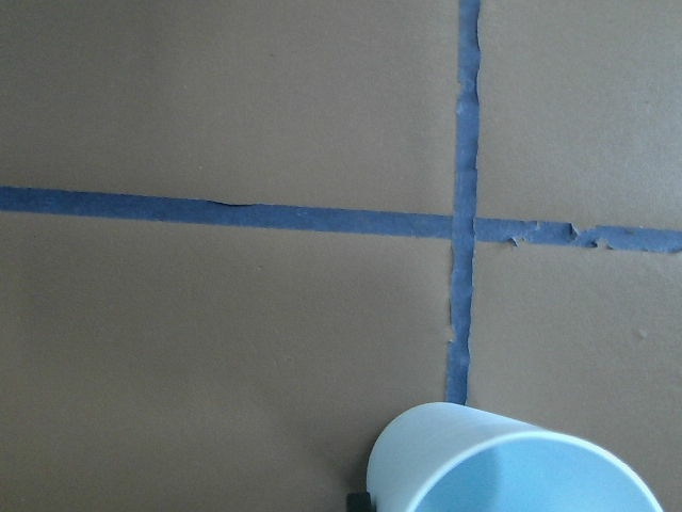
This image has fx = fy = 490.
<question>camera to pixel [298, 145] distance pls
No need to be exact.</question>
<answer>21 cm, roughly.</answer>
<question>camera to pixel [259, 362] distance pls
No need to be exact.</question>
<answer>21 cm, roughly.</answer>
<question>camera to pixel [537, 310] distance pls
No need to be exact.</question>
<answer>22 cm, roughly.</answer>
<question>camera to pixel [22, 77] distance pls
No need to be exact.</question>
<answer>20 cm, roughly.</answer>
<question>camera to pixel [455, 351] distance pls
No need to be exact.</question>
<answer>22 cm, roughly.</answer>
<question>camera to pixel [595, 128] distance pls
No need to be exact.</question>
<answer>22 cm, roughly.</answer>
